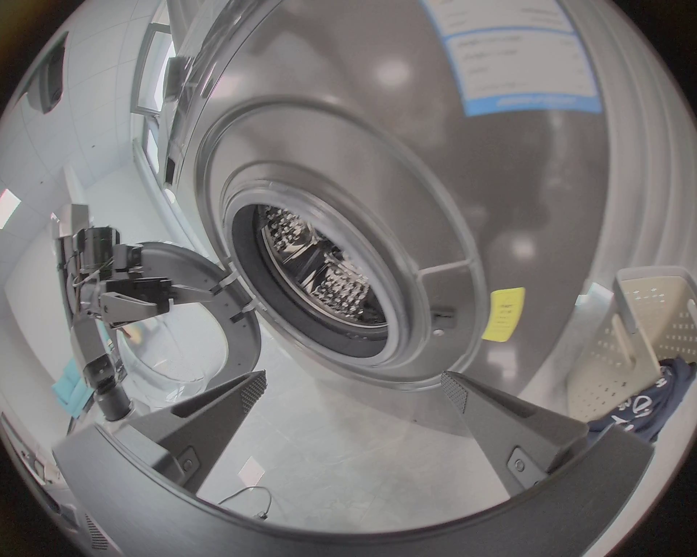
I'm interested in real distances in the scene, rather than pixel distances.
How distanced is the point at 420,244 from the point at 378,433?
1.826 ft

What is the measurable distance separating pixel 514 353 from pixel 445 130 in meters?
0.166

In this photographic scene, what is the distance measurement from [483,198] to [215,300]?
44.3 centimetres

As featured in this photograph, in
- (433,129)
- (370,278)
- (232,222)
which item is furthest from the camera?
(232,222)

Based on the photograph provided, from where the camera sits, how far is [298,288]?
0.428 meters

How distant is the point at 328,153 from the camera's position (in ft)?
0.352

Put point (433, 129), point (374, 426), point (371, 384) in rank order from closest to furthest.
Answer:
point (433, 129) < point (371, 384) < point (374, 426)

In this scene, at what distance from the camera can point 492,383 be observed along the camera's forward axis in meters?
0.157

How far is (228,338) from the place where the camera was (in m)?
0.384

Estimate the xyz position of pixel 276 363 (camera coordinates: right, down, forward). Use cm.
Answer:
(-33.6, 39.3, 78.7)

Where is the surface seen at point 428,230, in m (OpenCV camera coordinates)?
(0.048, -0.029, 0.107)

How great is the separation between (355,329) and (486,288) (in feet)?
0.964

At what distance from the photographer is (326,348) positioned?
1.170 ft

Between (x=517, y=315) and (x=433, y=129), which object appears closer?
(x=433, y=129)

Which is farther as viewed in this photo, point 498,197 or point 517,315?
point 517,315

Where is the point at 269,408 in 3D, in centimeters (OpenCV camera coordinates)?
(-30.7, 50.1, 60.2)

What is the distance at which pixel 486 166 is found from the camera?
6.5 cm

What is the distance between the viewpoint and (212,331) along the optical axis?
0.361 meters

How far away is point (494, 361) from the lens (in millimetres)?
136

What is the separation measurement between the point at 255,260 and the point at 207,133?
0.798 ft

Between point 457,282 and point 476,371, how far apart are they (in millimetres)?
116

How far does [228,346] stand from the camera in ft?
1.285

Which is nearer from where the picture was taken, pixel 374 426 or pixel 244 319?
pixel 244 319
